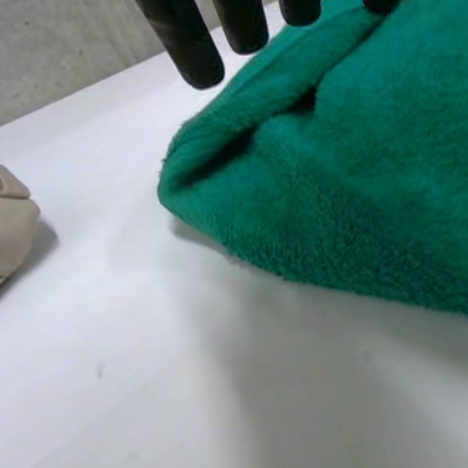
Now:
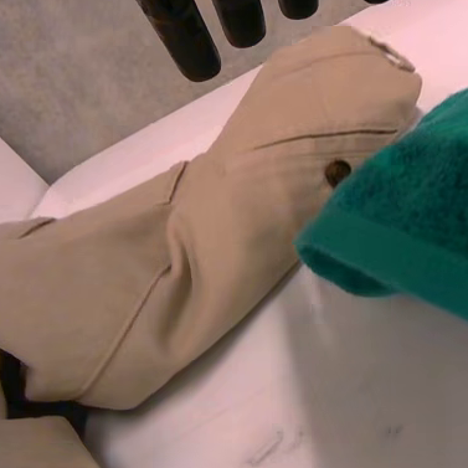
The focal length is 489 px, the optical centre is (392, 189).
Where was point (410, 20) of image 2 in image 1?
[116, 108]
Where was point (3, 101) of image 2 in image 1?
out of view
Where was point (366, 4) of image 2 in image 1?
[80, 86]
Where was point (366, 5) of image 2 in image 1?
[80, 87]
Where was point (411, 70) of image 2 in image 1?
[20, 197]
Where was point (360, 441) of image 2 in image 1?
out of view
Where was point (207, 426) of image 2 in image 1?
out of view
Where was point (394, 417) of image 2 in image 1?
out of view
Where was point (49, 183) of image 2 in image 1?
out of view
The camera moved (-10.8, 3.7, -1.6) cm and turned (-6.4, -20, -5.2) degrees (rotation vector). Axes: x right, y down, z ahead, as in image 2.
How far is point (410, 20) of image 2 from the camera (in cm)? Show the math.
In image 1: (116, 108)
Lens distortion: small
Without the rotation = (116, 108) rotated by (6.4, 20, 5.2) degrees = (316, 48)
Shift in x = 316 - 410 = -94 px
Pixels from centre = 316 - 392 = -76 px
Depth = (focal length * move right - pixels from centre * move ahead) / shift = (489 * (-10.8) - (-76) * (-1.6)) / (-94) = (-5281.2 - 121.6) / (-94) = -5402.8 / (-94) = 57.5 cm
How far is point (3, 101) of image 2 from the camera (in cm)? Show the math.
In image 1: out of view, so can't triangulate
Depth by eye ≈ 59.7 cm
